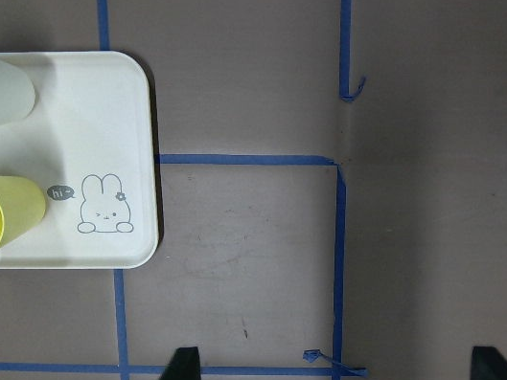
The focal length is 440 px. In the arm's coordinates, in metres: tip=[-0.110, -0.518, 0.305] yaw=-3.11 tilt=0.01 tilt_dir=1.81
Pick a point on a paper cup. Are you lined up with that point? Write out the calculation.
Paper cup: pixel (20, 199)
Going straight down, the gripper lands at: (318, 214)
Error right in the picture ≈ -0.283 m
Error up in the picture ≈ 0.028 m
Picture right, in the arm's axes = (cos(yaw), sin(yaw)) = (cos(-3.11), sin(-3.11)) = (-1.000, -0.032)
Picture up, in the arm's axes = (-sin(yaw), cos(yaw)) = (0.032, -1.000)
Move = error right · picture right + error up · picture up = -0.283 · (-1.000, -0.032) + 0.028 · (0.032, -1.000) = (0.284, -0.019) m
New position = tip + move = (-0.110, -0.518) + (0.284, -0.019) = (0.174, -0.537) m
Length of the move = √(0.284² + (-0.019)²) = 0.285 m
Lined up (within 0.02 m)? 0.285 ≥ 0.02, so no
